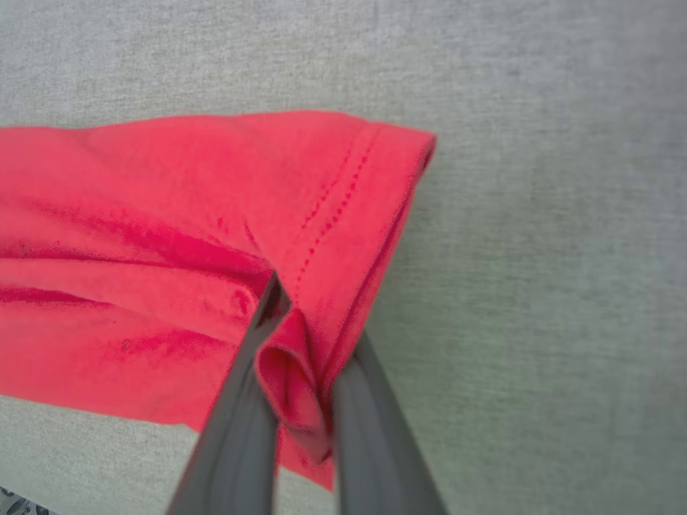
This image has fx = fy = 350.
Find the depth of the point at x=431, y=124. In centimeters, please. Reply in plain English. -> 12.2 centimeters.
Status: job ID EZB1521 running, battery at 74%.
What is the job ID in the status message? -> The job ID is EZB1521.
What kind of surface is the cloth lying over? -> A plain grey, fabric-like surface
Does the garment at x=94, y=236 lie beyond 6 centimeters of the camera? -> Yep.
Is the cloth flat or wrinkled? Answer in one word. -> Wrinkled
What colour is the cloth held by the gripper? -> Bright pinkish red
